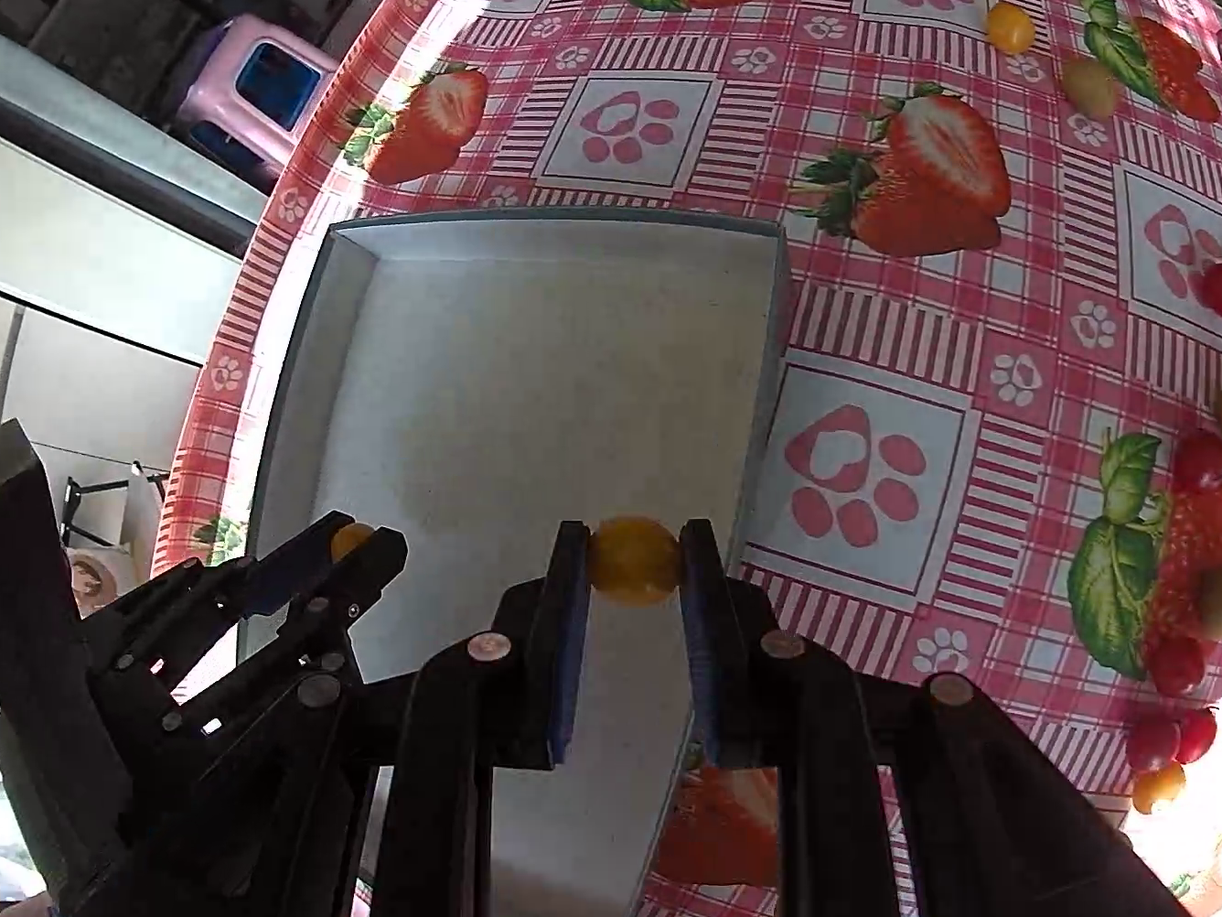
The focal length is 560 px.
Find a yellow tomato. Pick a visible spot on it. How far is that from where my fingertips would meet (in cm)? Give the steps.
Where the fingertips would meet: at (635, 553), depth ≈ 12.9 cm
Yellow tomato: at (632, 551), depth ≈ 11.6 cm
Ahead = object depth - fingertip depth = 11.6 - 12.9 = -1.3 cm
Right of the fingertips ≈ -0.1 cm
Down from the fingertips ≈ -0.4 cm
Straight-line distance = √(ahead² + right² + down²) = √((-1.3)² + (-0.1)² + (-0.4)²) = 1.4 cm
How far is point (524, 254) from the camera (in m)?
0.226
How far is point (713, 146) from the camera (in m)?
0.216
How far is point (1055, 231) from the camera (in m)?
0.159
